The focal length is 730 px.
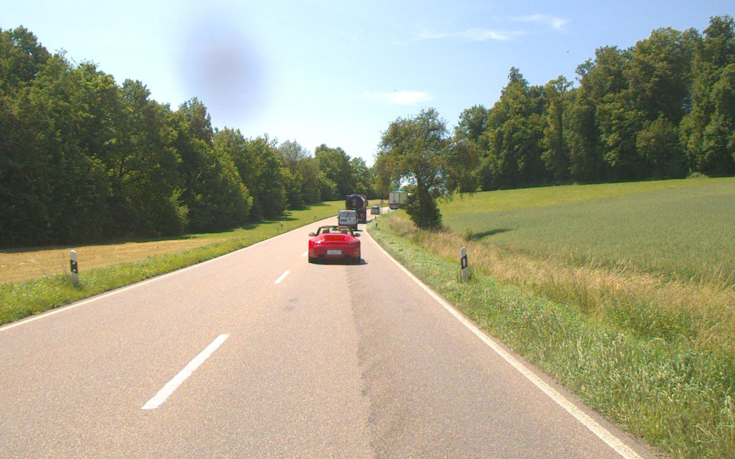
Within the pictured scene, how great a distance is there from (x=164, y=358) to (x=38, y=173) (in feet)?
211

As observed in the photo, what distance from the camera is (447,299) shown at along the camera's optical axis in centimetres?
1462

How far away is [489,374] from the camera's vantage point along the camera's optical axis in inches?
294

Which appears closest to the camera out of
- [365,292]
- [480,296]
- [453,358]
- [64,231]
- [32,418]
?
[32,418]

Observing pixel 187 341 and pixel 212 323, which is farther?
pixel 212 323

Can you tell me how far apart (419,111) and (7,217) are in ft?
125

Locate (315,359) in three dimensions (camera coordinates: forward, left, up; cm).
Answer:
(806, 57, -138)

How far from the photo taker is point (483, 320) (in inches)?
445

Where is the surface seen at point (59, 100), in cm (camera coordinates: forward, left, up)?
(7320, 3133, 1247)

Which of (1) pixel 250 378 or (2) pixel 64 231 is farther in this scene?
(2) pixel 64 231

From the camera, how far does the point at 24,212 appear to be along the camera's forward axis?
214 ft

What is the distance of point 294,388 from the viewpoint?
6.78 meters

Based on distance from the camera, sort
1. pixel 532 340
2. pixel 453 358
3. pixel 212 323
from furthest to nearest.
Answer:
pixel 212 323
pixel 532 340
pixel 453 358

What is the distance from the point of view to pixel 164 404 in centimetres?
606

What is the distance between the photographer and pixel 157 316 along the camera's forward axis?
11896 millimetres

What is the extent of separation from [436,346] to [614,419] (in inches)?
140

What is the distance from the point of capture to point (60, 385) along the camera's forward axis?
677 centimetres

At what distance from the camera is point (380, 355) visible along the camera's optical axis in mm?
8392

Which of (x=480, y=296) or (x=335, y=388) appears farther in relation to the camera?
(x=480, y=296)

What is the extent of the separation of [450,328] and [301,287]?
6.73 m

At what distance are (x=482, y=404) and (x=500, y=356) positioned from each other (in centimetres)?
227

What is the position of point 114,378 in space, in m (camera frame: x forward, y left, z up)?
(7.08, 2.48, -1.39)

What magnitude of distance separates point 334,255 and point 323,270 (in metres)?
1.87
